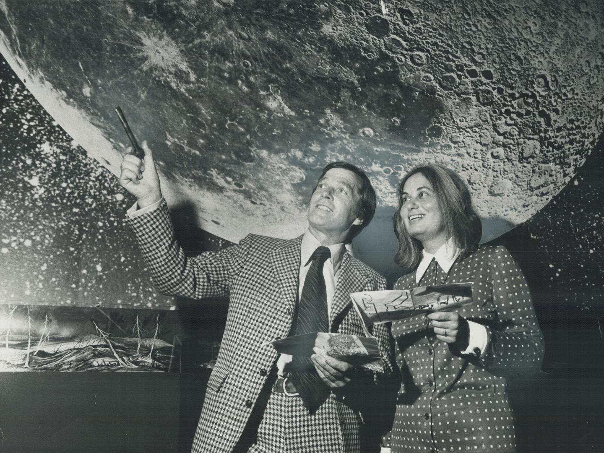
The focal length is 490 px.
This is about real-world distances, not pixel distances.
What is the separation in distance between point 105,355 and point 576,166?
7.17ft

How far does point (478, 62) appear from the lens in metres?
2.14

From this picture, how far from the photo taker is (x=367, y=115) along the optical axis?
215 cm

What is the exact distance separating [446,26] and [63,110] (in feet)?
5.44

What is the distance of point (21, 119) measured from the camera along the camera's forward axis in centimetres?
201

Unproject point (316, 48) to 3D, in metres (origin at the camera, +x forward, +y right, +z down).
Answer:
(2.12, 0.06, -0.77)

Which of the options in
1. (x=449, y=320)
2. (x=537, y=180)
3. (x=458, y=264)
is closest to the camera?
(x=449, y=320)

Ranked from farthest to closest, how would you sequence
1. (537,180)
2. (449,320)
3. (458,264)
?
1. (537,180)
2. (458,264)
3. (449,320)

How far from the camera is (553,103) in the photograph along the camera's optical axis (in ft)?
7.18

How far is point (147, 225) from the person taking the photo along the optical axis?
1.70m

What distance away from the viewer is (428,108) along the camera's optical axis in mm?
2152

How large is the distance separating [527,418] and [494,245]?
0.72 meters

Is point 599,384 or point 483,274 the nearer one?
point 483,274

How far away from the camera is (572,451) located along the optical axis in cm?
200

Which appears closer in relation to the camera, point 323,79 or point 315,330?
point 315,330

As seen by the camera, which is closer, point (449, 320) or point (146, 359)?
point (449, 320)

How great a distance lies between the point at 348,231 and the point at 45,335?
4.13 ft

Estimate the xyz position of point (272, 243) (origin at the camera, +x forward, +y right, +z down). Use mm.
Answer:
(1990, -118, 67)

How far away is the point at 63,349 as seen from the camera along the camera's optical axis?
1889 millimetres

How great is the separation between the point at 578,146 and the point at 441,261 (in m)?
0.94

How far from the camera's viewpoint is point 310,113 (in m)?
2.15

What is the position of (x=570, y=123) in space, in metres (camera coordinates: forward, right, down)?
(2.22, 1.21, -0.47)

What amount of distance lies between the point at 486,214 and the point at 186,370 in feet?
4.74
